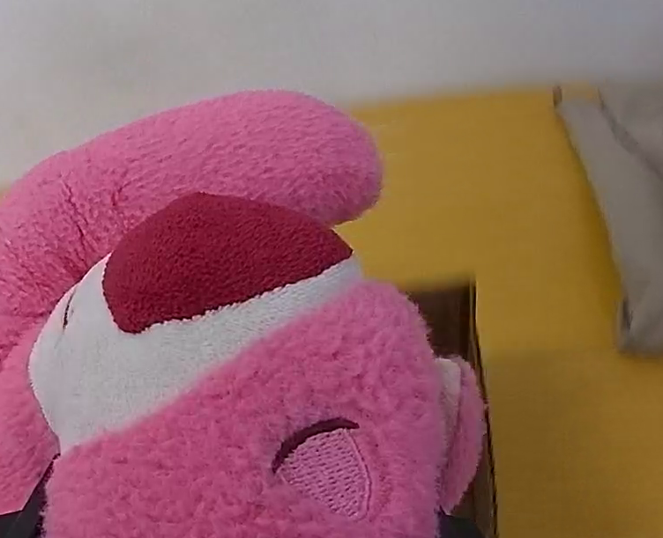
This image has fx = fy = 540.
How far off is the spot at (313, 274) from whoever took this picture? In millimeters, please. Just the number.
96
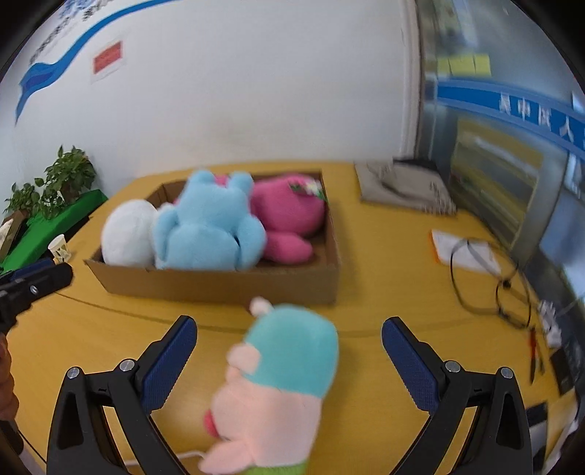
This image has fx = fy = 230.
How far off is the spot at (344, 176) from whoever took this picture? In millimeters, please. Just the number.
705
